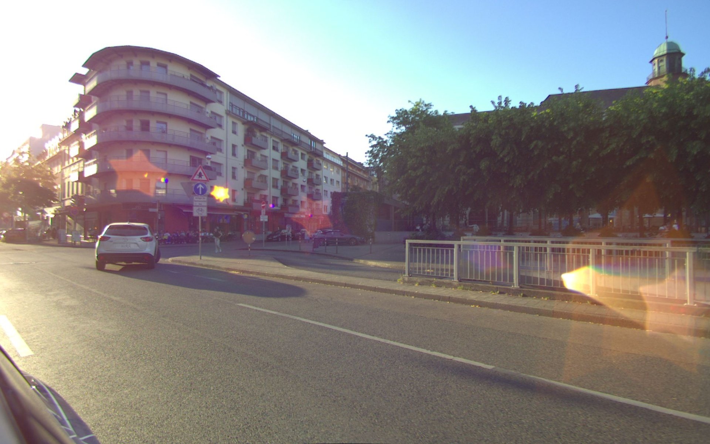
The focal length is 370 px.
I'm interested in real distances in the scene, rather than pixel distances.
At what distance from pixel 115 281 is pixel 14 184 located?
46.0 meters

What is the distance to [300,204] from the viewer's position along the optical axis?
64.8 m

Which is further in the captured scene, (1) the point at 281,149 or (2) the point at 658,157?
(1) the point at 281,149

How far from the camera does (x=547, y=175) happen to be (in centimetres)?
1716

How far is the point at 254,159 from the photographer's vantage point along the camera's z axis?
169 feet

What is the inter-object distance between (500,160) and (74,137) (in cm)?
5197

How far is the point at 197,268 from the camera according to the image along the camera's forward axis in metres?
14.5

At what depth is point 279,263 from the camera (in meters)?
15.4

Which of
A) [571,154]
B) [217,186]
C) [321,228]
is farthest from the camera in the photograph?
[321,228]

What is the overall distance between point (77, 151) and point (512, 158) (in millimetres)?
44821

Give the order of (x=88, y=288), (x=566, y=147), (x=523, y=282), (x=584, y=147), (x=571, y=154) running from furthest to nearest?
(x=566, y=147) → (x=571, y=154) → (x=584, y=147) → (x=88, y=288) → (x=523, y=282)

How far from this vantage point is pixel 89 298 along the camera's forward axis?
7.67 metres

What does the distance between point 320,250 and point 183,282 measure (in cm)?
1671

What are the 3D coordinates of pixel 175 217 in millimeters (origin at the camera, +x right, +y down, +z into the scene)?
(-17698, -311, 37501)

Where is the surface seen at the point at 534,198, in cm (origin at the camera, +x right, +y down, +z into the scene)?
(903, -106, 1804)

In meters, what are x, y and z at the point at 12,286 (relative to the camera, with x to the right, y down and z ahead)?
(-8.78, 1.67, 9.61)

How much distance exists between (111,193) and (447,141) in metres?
31.5

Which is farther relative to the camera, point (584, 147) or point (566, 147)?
point (566, 147)

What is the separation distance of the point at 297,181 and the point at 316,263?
4860 centimetres

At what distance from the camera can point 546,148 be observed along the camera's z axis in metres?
17.0

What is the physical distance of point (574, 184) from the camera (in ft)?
53.8

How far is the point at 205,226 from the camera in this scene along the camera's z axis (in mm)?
41737

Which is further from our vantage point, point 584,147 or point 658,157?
point 584,147
